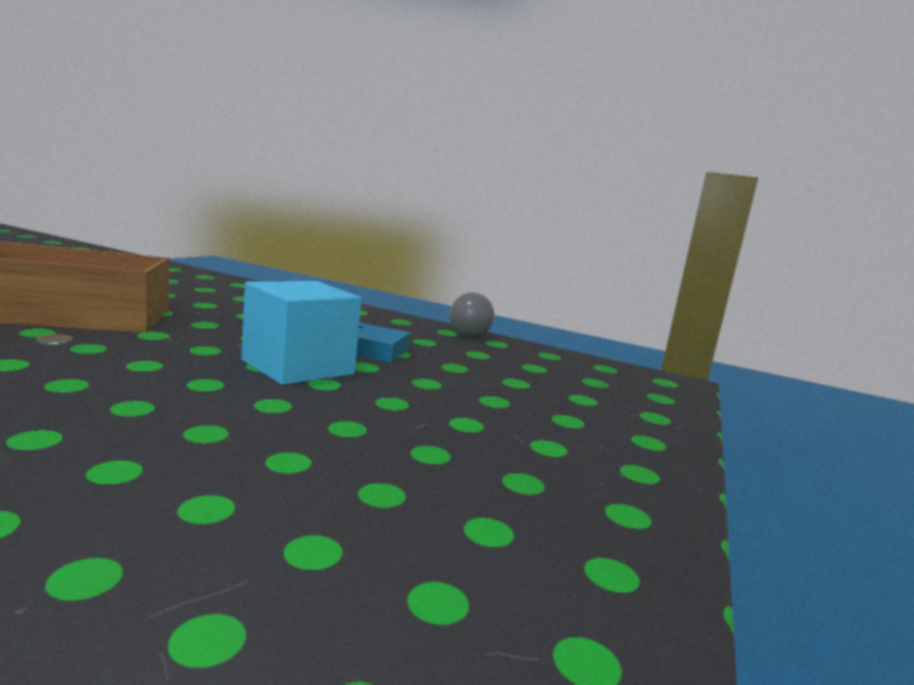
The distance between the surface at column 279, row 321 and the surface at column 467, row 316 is 21.0 cm.
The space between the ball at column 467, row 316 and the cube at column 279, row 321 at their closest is 14.9 cm.
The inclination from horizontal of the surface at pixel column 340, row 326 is 90°.
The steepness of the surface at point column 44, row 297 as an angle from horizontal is 90°.
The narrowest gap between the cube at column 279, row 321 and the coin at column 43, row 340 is 11.2 cm.
